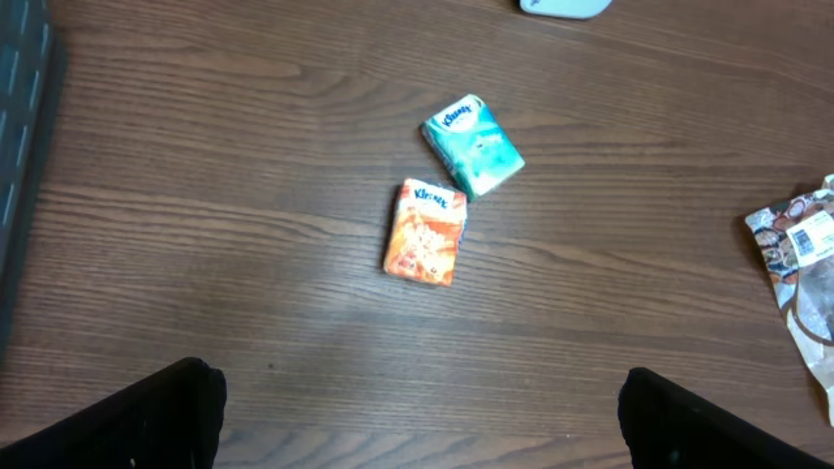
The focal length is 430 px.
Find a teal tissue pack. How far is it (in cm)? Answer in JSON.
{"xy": [464, 134], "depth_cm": 33.8}
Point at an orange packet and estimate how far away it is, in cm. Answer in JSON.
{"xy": [430, 216], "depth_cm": 32.0}
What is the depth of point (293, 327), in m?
0.318
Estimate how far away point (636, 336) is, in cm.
38.1
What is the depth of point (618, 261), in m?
0.386
